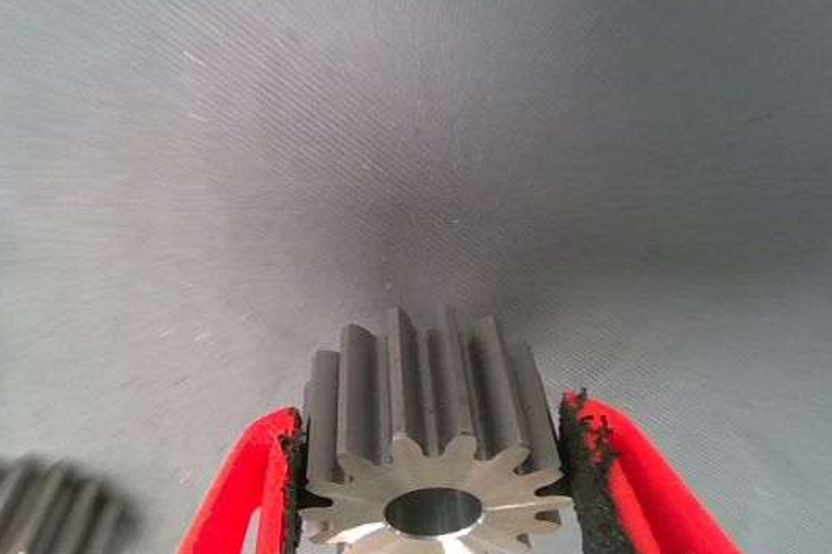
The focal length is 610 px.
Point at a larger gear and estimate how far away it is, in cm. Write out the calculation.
Pixel: (434, 456)
Edges: (307, 437), (555, 444)
Span in the image = √((555 − 307)² + (444 − 437)²) = 248 px
True span ≈ 3.5 cm
Depth = focal length × true span / span in the image = 610 × 3.5 / 248 = 8.6 cm
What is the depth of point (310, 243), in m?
0.126
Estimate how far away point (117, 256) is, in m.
0.127
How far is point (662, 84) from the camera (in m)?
0.108
